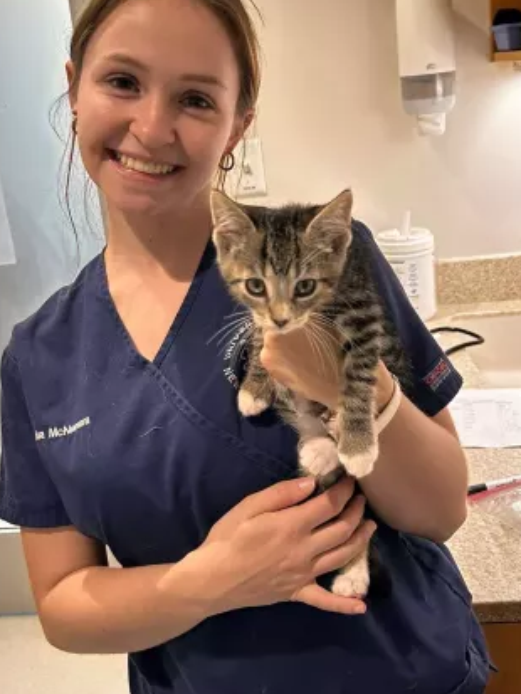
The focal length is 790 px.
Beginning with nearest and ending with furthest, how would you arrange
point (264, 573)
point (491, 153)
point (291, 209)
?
point (264, 573)
point (291, 209)
point (491, 153)

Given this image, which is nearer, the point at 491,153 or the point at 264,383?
the point at 264,383

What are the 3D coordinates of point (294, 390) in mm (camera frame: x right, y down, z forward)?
(37, 46, 859)

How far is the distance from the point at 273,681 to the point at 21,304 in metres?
1.92

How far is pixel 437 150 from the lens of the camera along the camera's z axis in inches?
86.7

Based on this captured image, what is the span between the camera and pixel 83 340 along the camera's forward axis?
97 centimetres

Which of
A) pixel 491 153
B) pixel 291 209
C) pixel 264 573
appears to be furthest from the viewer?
pixel 491 153

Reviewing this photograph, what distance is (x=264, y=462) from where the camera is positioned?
34.6 inches

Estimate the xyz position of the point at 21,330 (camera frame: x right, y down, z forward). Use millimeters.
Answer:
(-306, -22, 1000)

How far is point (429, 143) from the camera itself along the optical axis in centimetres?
220

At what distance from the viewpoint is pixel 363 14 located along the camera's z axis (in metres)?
2.09

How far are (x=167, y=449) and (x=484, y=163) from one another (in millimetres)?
1660

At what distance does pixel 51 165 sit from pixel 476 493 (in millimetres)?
1654

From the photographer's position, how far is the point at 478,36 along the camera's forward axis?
2.10 metres

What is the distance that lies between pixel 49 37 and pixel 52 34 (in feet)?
0.05

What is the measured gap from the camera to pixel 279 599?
0.87 m

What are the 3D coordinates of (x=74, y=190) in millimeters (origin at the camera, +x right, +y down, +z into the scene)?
(-570, -480, 2371)

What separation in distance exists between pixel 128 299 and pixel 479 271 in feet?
5.07

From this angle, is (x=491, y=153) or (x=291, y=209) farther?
(x=491, y=153)

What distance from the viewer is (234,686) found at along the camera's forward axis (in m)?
0.91

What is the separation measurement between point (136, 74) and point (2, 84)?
65.2 inches

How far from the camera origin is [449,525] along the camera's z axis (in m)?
0.95

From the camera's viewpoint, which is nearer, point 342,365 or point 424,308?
point 342,365
